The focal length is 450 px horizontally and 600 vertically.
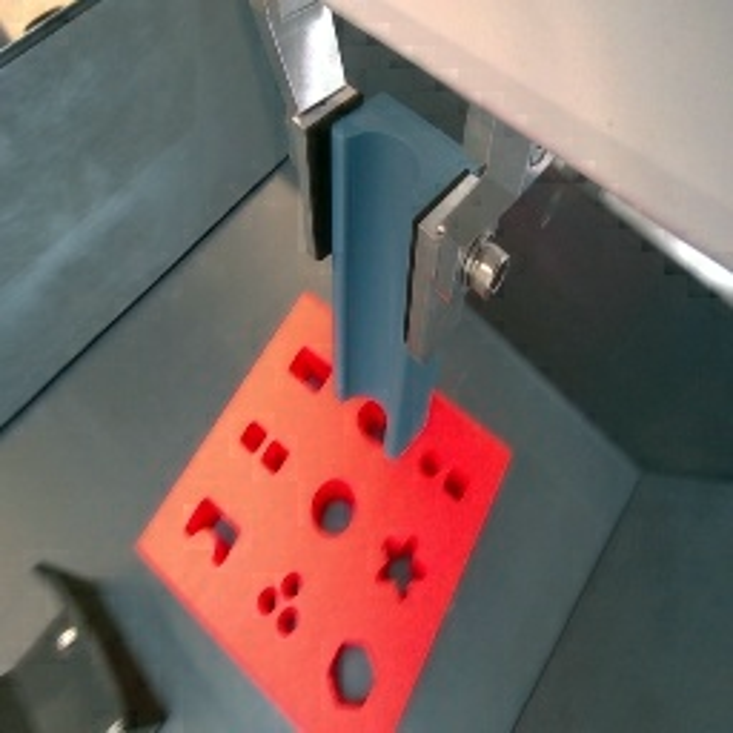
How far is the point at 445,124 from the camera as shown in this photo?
0.42 metres

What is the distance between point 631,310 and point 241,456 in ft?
1.13

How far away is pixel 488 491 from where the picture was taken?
0.38 meters

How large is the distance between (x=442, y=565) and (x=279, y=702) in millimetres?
145

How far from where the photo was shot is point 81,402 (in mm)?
469

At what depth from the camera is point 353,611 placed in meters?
0.35

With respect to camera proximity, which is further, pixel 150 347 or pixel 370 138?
pixel 150 347

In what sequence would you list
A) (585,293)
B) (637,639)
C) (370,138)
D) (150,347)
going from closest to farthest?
(370,138), (637,639), (585,293), (150,347)

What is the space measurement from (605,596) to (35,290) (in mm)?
589

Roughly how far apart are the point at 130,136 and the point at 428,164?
0.48 meters

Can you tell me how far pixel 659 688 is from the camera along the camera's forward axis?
0.31 m

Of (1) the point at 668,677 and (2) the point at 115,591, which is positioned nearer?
(1) the point at 668,677

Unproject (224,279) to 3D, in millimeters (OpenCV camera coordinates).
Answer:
(-155, -76, 518)

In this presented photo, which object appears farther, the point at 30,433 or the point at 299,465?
the point at 30,433

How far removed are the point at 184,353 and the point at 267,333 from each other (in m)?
0.09

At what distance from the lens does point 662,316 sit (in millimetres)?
352

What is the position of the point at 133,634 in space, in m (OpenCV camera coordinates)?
(-0.199, 0.178, 0.391)

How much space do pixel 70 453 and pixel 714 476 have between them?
59.9cm

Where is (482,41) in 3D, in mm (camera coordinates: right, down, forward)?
(20, -39, 72)

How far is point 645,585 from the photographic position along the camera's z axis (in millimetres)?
361

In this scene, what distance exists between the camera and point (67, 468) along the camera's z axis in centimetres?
44.4

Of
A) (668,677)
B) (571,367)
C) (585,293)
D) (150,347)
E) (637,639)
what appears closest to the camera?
(668,677)

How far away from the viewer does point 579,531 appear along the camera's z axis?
1.350ft
